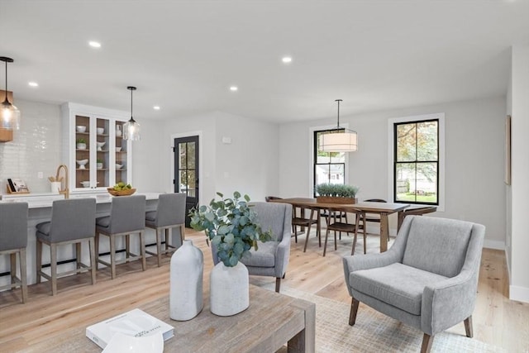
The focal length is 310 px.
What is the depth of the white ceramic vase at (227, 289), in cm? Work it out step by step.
Edges: (222, 262), (222, 316)
Actual span ≈ 28.2 cm
Apparent span = 316 − 262 = 54 px
Distance = focal length × actual span ÷ apparent span = 310 × 28.2 ÷ 54 = 161.9 cm
